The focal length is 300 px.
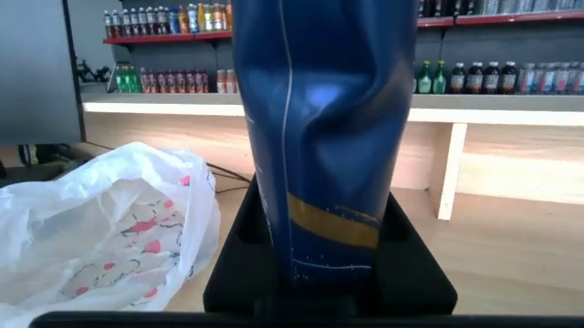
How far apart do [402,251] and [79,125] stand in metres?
0.718

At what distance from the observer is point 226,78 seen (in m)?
1.880

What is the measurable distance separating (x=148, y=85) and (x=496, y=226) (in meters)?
1.881

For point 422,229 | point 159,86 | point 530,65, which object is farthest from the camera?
point 159,86

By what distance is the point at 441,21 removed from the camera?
150.6 centimetres

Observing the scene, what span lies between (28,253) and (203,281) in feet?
0.721

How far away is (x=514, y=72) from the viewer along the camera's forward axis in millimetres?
1478

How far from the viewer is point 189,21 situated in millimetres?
1725

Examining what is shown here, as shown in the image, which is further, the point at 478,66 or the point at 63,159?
the point at 478,66

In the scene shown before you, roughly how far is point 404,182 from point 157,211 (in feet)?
1.499

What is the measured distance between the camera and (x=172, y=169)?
0.471 meters

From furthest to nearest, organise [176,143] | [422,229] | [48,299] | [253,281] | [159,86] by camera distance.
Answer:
[159,86] > [176,143] > [422,229] > [48,299] > [253,281]

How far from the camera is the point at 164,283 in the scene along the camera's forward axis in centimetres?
33.7

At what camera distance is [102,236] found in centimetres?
47.0

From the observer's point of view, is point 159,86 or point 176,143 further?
point 159,86

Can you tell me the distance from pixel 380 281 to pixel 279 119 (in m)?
0.044

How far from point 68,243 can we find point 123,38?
1.594 m

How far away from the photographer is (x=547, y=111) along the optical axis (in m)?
0.380

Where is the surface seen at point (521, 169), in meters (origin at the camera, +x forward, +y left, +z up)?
(0.486, -0.380, -0.008)

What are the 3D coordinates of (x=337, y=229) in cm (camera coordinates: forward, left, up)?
(6.1, -1.0, -1.3)

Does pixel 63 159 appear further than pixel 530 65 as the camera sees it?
No

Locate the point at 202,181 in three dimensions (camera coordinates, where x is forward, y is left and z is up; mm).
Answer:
(418, 120, -24)

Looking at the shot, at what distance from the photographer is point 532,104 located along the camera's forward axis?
427 millimetres
